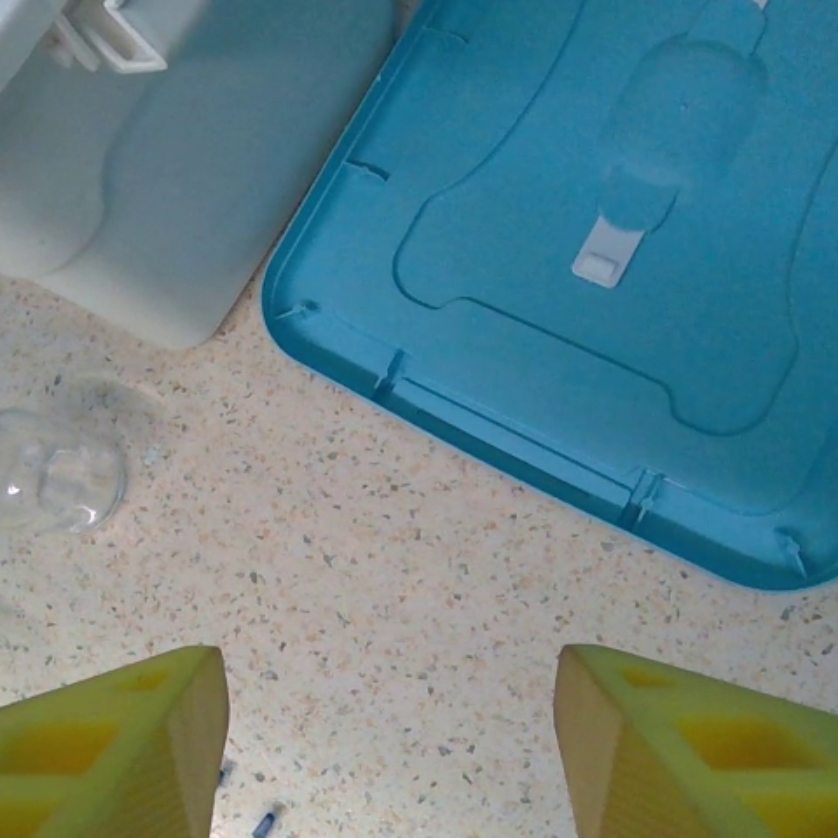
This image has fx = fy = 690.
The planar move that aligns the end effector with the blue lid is 90 mm right and 17 mm up.
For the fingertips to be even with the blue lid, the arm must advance 207 mm.
